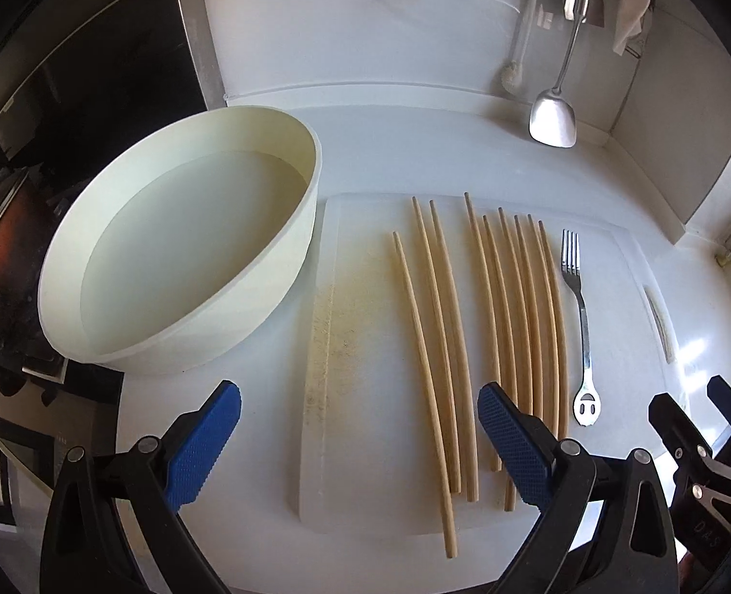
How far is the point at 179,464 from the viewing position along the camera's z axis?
58 mm

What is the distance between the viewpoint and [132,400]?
0.173 m

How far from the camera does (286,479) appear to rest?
0.505 ft

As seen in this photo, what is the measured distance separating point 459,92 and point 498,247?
319mm

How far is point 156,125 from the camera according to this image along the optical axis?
1.007 feet

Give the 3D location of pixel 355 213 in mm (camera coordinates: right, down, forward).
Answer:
(-9, -74, 253)

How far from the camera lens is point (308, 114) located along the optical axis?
381mm

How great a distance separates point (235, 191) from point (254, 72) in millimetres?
263

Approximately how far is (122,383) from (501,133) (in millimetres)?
559

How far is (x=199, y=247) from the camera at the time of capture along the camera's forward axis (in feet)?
0.718

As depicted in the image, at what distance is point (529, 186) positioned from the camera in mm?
299

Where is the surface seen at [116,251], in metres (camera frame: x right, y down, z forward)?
(-0.253, -0.047, 0.220)

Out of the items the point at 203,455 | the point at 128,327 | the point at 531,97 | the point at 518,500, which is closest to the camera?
the point at 203,455

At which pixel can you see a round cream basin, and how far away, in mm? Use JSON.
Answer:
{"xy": [182, 263], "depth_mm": 210}

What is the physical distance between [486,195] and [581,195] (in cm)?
16.8

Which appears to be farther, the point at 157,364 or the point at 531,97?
the point at 531,97

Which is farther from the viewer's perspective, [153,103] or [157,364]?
[153,103]

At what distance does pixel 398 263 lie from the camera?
226mm
